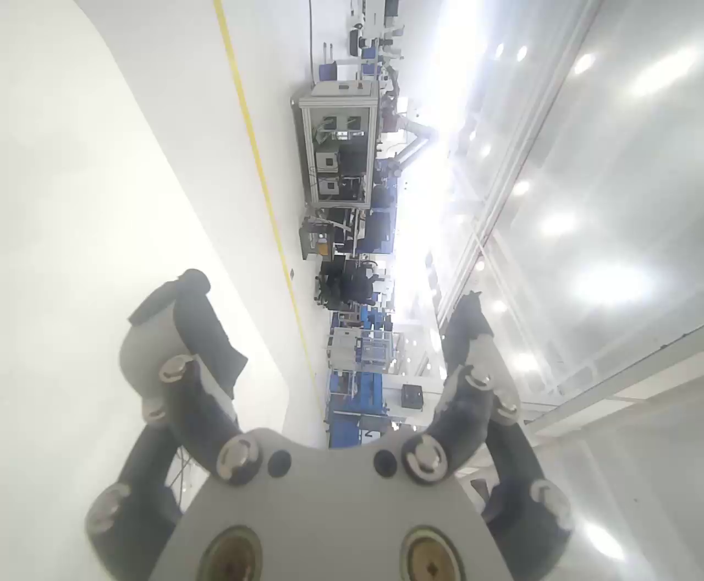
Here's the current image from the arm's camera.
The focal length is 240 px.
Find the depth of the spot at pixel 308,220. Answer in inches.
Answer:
Its depth is about 135.5 inches.
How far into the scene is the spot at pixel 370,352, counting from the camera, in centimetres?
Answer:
596.6 centimetres, roughly.
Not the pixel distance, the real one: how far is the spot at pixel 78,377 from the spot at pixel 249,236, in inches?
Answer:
roughly 72.7 inches
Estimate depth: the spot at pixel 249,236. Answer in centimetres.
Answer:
Depth: 194.1 centimetres.
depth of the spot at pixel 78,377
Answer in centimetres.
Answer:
Approximately 22.3 centimetres.
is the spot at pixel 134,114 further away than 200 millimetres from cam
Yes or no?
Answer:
Yes
